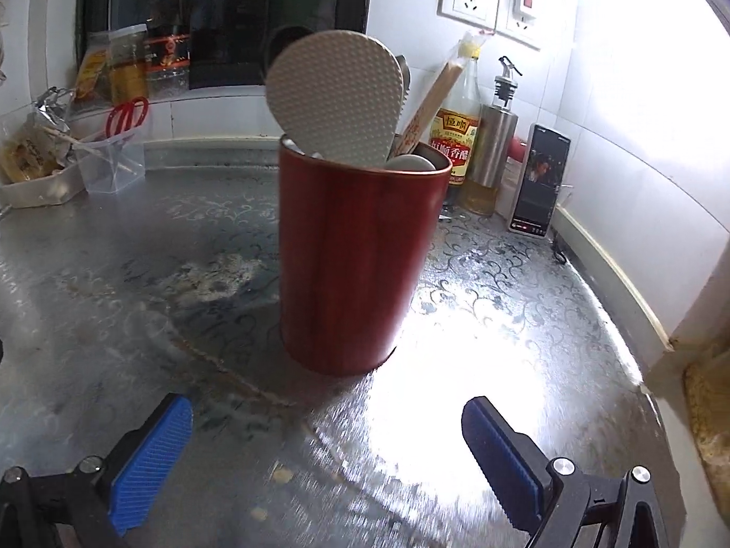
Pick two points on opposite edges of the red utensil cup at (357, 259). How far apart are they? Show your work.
Real span ≈ 8.5 cm
Edges: (280, 258), (424, 260)
Span in the image = √((424 − 280)² + (260 − 258)²) = 144 px
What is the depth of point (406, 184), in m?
0.14
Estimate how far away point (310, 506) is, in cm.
15.9
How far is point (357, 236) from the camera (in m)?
0.16
